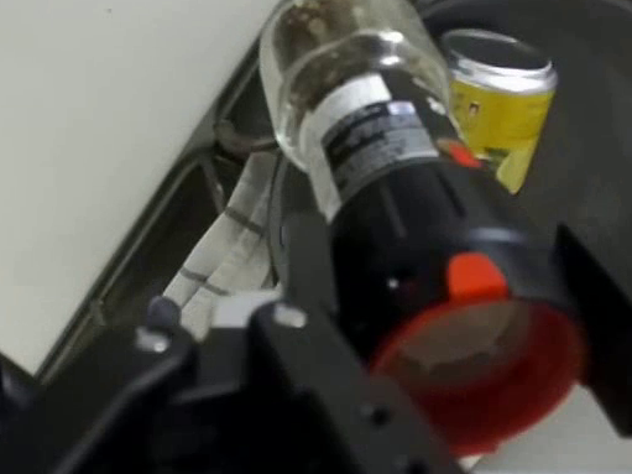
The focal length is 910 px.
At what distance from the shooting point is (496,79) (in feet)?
1.256

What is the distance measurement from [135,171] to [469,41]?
170 mm

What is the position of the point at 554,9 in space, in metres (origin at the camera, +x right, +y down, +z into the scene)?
(0.105, -0.101, 0.401)

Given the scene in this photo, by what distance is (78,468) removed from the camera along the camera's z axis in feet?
0.315

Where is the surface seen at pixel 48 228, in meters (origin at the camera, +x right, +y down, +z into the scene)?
(-0.132, -0.004, 0.441)

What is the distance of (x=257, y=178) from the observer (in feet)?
1.402

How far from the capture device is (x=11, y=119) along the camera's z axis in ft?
1.338

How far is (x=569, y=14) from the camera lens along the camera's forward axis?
0.405 meters

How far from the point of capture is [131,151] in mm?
431

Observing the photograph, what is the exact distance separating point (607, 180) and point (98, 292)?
0.266 metres

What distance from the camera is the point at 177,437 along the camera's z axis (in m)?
0.117

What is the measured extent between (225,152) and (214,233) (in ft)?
0.131

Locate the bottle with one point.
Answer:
[361,67]

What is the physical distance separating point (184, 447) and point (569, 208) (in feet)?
1.251

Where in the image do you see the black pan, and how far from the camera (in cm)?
(619, 114), 44.5 cm

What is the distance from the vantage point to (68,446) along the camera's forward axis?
0.320 ft
